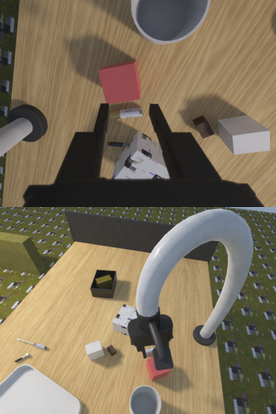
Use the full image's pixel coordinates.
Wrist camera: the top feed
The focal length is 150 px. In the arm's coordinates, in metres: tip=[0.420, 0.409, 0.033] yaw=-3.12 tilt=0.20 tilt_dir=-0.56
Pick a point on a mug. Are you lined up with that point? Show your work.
Mug: pixel (169, 9)
Going straight down, the gripper lands at: (135, 87)
Gap right in the picture ≈ 0.049 m
Gap up in the picture ≈ 0.120 m
Picture right, in the arm's axes = (cos(yaw), sin(yaw)) = (cos(-3.12), sin(-3.12)) = (-1.000, -0.022)
Picture up, in the arm's axes = (-sin(yaw), cos(yaw)) = (0.022, -1.000)
Move = gap right · picture right + gap up · picture up = 0.049 · (-1.000, -0.022) + 0.120 · (0.022, -1.000) = (-0.046, -0.121) m
New position = tip + move = (0.420, 0.409) + (-0.046, -0.121) = (0.374, 0.288) m
Distance to move = √((-0.046)² + (-0.121)²) = 0.129 m
Lined up (within 0.02 m)? 0.129 ≥ 0.02, so no
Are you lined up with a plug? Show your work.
Plug: pixel (117, 144)
Going straight down, the gripper lands at: (135, 87)
Gap right in the picture ≈ -0.038 m
Gap up in the picture ≈ -0.148 m
Picture right, in the arm's axes = (cos(yaw), sin(yaw)) = (cos(-3.12), sin(-3.12)) = (-1.000, -0.022)
Picture up, in the arm's axes = (-sin(yaw), cos(yaw)) = (0.022, -1.000)
Move = gap right · picture right + gap up · picture up = -0.038 · (-1.000, -0.022) + (-0.148) · (0.022, -1.000) = (0.035, 0.149) m
New position = tip + move = (0.420, 0.409) + (0.035, 0.149) = (0.455, 0.558) m
Distance to move = √(0.035² + 0.149²) = 0.153 m
Lined up (within 0.02 m)? 0.153 ≥ 0.02, so no
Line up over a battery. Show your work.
Battery: pixel (126, 113)
Going straight down, the gripper lands at: (135, 87)
Gap right in the picture ≈ -0.017 m
Gap up in the picture ≈ -0.066 m
Picture right, in the arm's axes = (cos(yaw), sin(yaw)) = (cos(-3.12), sin(-3.12)) = (-1.000, -0.022)
Picture up, in the arm's axes = (-sin(yaw), cos(yaw)) = (0.022, -1.000)
Move = gap right · picture right + gap up · picture up = -0.017 · (-1.000, -0.022) + (-0.066) · (0.022, -1.000) = (0.016, 0.066) m
New position = tip + move = (0.420, 0.409) + (0.016, 0.066) = (0.436, 0.475) m
Distance to move = √(0.016² + 0.066²) = 0.068 m
Lined up to begin with (within 0.02 m)? 0.068 ≥ 0.02, so no
